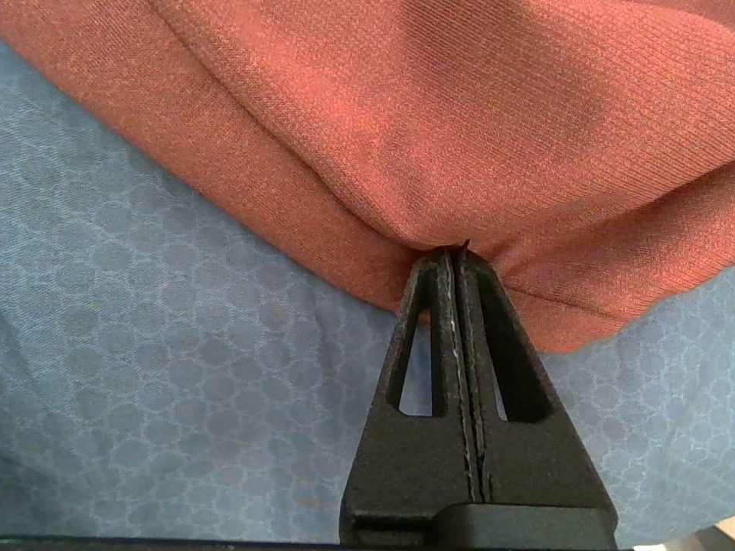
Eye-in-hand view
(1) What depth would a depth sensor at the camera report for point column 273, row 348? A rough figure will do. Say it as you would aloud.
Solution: One hundred twenty-four millimetres.
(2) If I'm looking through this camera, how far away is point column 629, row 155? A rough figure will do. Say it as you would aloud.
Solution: One hundred nine millimetres.
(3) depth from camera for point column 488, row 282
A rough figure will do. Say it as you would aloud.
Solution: One hundred thirteen millimetres.
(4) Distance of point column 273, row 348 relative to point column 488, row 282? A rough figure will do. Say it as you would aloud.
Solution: Fifty-four millimetres.
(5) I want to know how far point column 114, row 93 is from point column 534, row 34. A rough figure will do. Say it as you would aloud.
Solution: Ninety millimetres.
